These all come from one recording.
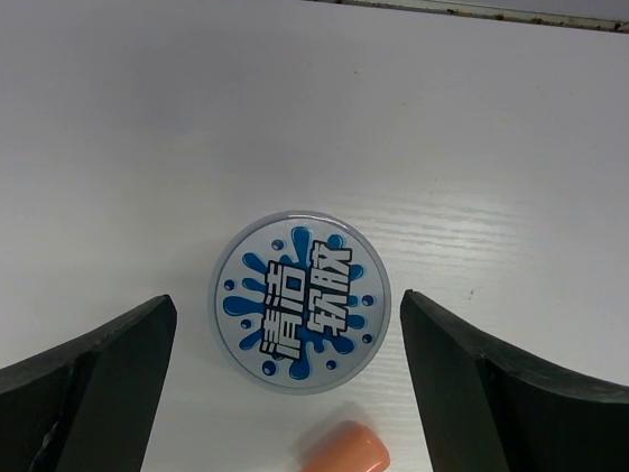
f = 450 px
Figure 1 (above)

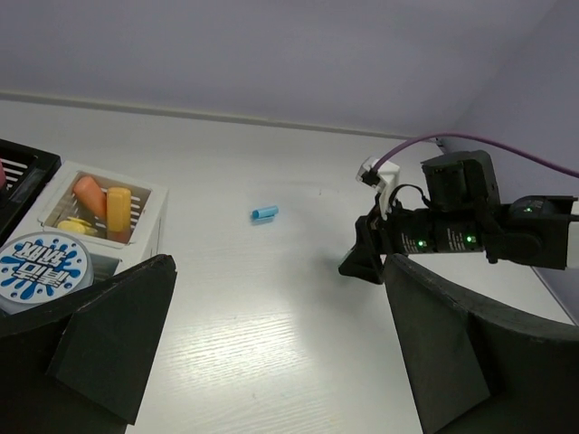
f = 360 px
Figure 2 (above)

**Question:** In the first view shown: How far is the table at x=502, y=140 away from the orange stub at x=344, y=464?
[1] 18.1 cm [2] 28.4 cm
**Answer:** 1

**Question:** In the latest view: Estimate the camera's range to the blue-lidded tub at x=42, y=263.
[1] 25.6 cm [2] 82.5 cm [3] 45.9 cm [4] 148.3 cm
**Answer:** 1

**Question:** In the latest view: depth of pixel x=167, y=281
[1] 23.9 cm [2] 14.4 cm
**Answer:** 2

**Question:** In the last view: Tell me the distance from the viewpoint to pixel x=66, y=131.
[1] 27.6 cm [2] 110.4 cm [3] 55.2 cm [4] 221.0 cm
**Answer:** 3

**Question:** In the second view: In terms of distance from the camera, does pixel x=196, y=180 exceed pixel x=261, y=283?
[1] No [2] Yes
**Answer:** 2

